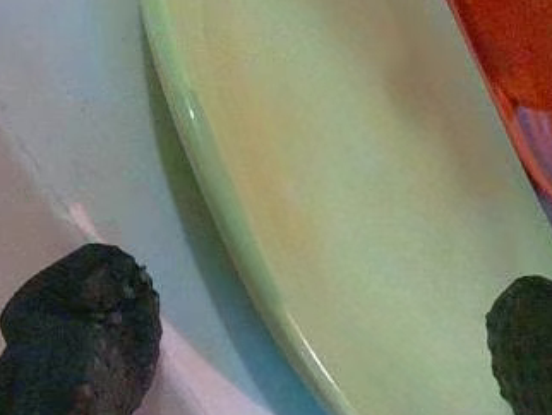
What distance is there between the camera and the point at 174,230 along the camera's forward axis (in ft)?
0.399

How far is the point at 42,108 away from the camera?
112mm

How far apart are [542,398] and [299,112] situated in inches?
3.99

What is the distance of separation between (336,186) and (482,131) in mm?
138

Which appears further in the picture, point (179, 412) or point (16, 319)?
point (179, 412)

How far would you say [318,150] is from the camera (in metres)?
0.173

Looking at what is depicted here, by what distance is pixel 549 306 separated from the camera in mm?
90

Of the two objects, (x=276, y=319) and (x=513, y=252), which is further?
(x=513, y=252)

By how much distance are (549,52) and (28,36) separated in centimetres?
28.2

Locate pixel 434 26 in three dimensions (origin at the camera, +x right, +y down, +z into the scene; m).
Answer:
(0.063, -0.071, 0.284)

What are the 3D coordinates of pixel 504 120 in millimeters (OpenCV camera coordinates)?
(113, -42, 349)

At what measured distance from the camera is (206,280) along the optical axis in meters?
0.124

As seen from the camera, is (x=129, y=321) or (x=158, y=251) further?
(x=158, y=251)

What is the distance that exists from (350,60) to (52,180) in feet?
0.406

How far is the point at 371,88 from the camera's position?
0.217 meters

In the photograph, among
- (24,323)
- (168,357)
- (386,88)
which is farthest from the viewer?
(386,88)

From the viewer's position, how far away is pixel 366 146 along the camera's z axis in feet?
0.653

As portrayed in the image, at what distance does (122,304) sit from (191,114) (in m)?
0.042

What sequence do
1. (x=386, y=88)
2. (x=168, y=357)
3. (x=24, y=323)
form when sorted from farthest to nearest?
(x=386, y=88)
(x=168, y=357)
(x=24, y=323)

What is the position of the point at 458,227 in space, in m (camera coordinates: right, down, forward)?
(0.062, 0.008, 0.236)

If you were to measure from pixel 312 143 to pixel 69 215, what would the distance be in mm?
79

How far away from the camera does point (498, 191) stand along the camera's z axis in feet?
0.917

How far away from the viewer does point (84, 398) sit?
72mm
